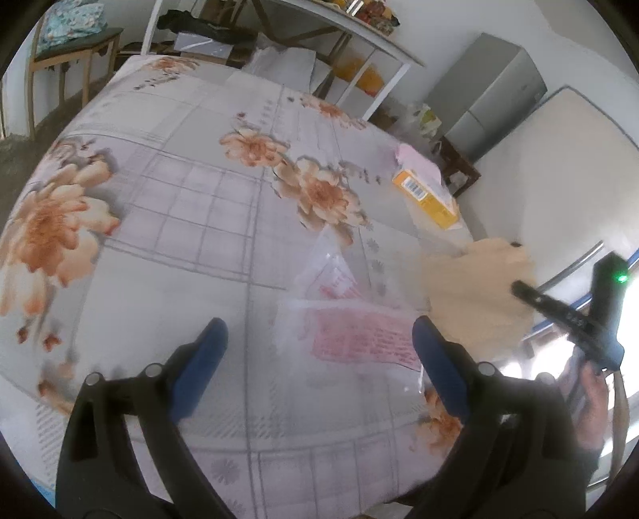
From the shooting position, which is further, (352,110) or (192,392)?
(352,110)

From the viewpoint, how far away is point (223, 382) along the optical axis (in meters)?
0.11

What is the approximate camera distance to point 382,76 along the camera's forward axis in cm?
190.4

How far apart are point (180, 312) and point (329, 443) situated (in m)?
0.11

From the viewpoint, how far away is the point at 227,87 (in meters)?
0.28

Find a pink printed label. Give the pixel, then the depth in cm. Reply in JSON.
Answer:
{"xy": [360, 339], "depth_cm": 16.3}

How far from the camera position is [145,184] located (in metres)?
0.14

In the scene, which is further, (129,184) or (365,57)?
(365,57)

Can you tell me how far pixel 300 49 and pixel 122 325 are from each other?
5.407ft

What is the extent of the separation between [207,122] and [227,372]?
0.23 metres

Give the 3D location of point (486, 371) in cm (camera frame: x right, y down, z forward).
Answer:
(5.9, 4.1, 6.6)

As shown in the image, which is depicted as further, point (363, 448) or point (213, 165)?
point (213, 165)

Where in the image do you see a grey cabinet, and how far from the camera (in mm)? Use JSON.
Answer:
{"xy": [491, 91], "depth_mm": 1417}

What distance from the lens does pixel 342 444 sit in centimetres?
11.4

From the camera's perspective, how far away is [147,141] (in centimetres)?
15.8

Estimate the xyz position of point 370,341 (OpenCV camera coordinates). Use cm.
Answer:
(3.5, 6.1, 16.6)

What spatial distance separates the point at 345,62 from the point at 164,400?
2.32 meters

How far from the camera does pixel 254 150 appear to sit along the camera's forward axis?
222mm

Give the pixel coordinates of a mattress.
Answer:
(559, 179)

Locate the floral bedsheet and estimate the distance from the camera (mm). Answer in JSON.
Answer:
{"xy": [180, 224], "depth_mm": 141}

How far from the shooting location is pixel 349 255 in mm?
208
